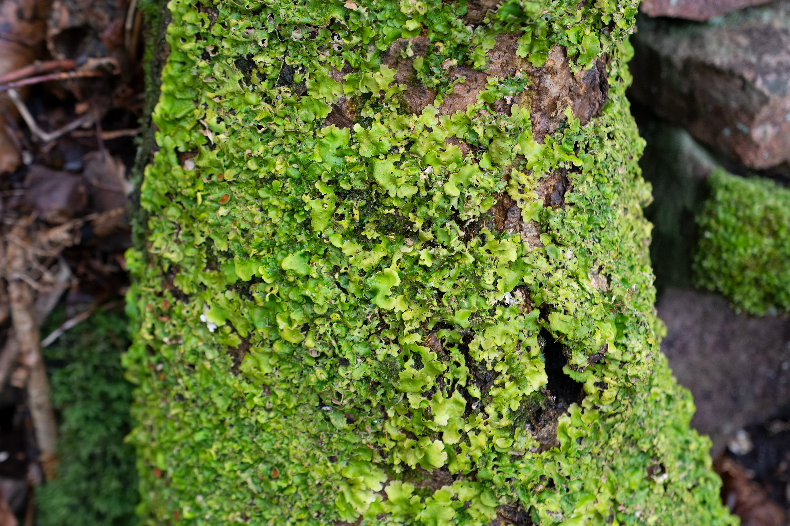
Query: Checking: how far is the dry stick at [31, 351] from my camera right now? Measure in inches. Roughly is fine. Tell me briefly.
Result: In camera coordinates, the dry stick at [31, 351] has a depth of 14 inches.
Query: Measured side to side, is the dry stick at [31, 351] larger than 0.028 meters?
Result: no
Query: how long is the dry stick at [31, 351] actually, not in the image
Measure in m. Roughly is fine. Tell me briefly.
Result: Along its longest axis, the dry stick at [31, 351] measures 0.17 meters.
